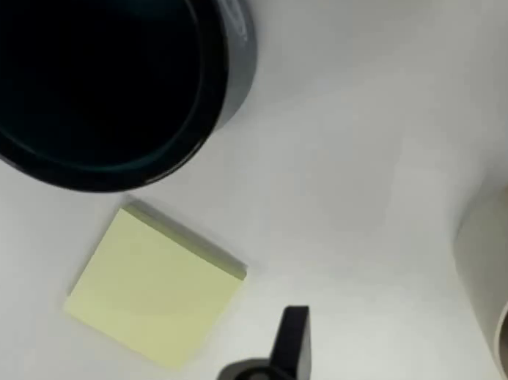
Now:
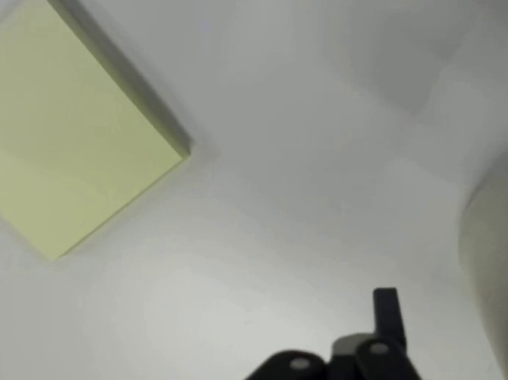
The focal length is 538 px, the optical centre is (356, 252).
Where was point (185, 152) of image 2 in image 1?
[243, 274]
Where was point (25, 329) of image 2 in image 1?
out of view
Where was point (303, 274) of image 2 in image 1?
[349, 328]
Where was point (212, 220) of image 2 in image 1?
[275, 311]
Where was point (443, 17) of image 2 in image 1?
[387, 135]
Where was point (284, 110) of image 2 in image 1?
[299, 226]
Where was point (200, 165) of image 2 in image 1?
[255, 278]
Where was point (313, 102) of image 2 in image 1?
[317, 215]
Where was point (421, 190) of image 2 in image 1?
[412, 248]
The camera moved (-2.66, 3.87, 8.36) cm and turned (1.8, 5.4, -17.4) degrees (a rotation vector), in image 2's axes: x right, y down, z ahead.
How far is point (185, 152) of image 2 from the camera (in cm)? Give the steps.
Same point in image 1: (243, 274)
Lens distortion: small
With the camera's turn undone = (243, 274) rotated by (-1.8, -5.4, 17.4) degrees = (185, 248)
Shift in y = 248 − 152 = 96 px
Pixels from centre = 248 − 252 = -4 px
Depth = (focal length × move down − pixels from centre × move ahead) ÷ shift = (538 × 3.87 − (-4) × 8.36) ÷ 96 = (2082.06 − (-33.44)) ÷ 96 = 2115.5 ÷ 96 = 22.0 cm
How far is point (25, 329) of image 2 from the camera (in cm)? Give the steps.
Same point in image 1: out of view, so can't triangulate
Depth ≈ 26.0 cm
